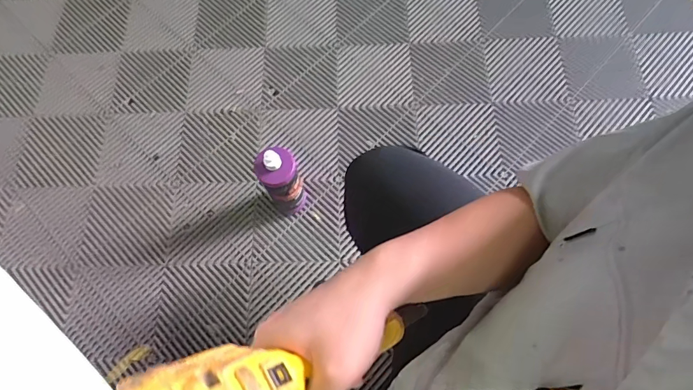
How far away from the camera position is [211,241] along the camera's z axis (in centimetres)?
99.2

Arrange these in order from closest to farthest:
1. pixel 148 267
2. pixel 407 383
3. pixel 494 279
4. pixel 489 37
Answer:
pixel 494 279, pixel 407 383, pixel 148 267, pixel 489 37

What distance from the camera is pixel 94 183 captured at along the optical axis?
1.034m

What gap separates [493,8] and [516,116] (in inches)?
11.94

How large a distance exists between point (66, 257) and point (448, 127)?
979 millimetres

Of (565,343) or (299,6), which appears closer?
(565,343)

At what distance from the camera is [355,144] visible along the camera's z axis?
3.466 feet

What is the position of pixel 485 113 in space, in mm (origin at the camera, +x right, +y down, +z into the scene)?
(355, -207, 1042)

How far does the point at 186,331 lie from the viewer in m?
0.913

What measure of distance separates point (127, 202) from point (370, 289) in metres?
0.908

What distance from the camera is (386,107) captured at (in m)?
1.086

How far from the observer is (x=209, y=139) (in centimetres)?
107.6

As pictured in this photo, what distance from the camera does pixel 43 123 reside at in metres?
1.092

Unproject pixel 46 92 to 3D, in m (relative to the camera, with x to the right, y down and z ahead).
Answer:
(-0.824, -0.280, 1.122)

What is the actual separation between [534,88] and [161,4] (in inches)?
43.10

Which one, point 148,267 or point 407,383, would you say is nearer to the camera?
point 407,383

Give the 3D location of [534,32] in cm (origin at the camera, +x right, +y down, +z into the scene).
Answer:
(48.8, -42.2, 106.1)

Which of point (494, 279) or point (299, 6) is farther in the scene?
point (299, 6)

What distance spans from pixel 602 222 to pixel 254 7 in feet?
3.907

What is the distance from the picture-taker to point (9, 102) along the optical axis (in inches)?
43.72

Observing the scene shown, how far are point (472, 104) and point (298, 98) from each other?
18.05 inches

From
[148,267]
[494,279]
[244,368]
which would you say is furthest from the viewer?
[148,267]

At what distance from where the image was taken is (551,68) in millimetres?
1043
